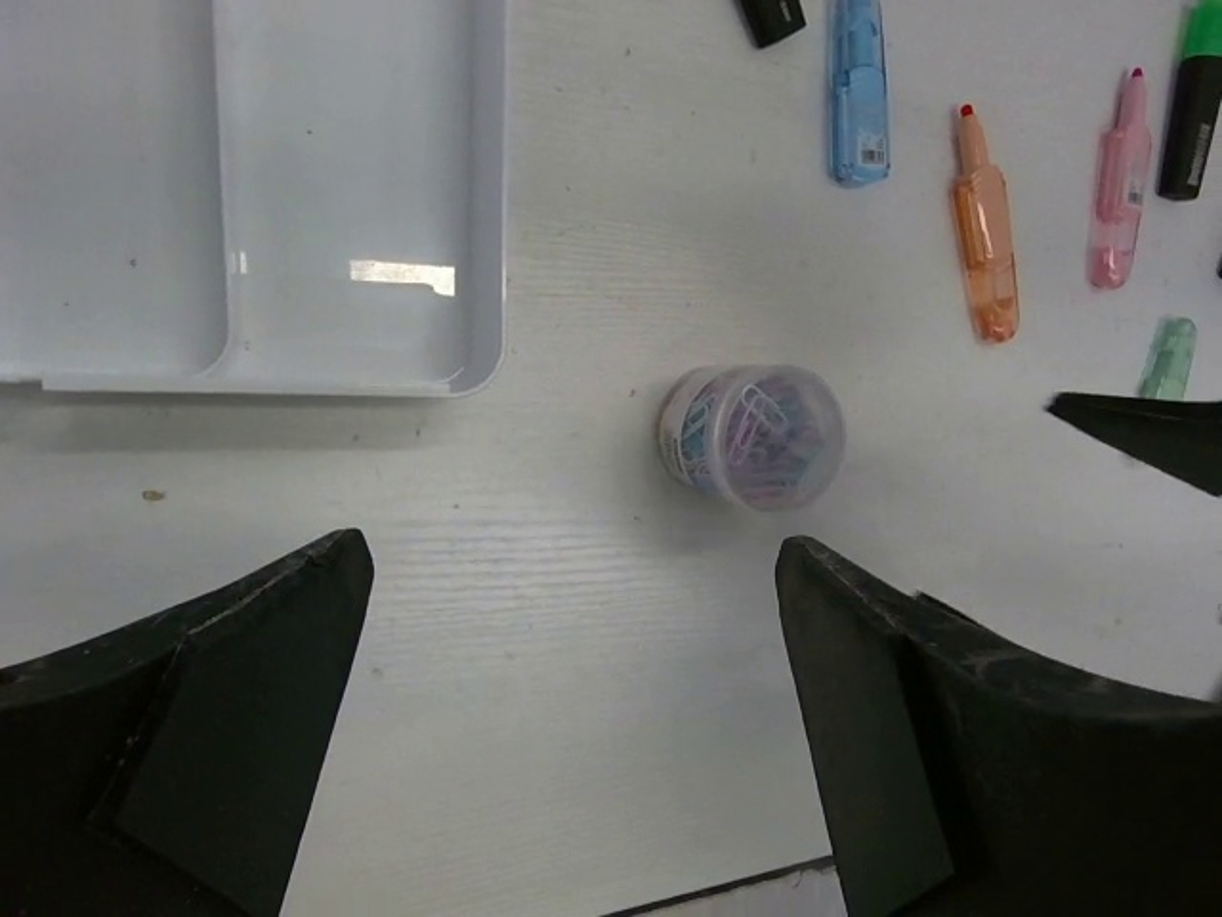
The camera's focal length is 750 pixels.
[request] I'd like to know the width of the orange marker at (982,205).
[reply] around 0.027m
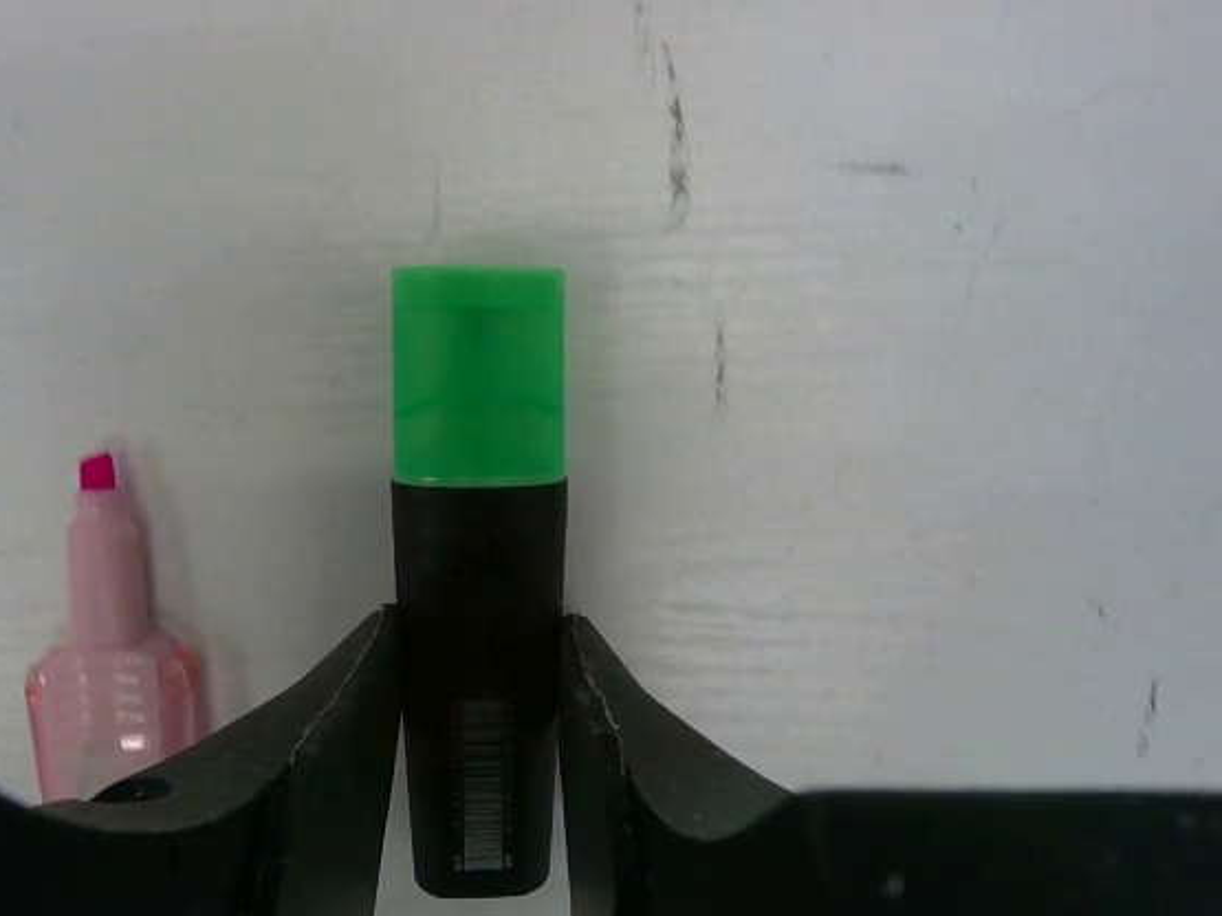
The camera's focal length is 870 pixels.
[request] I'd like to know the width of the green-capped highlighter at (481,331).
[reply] around 0.026m
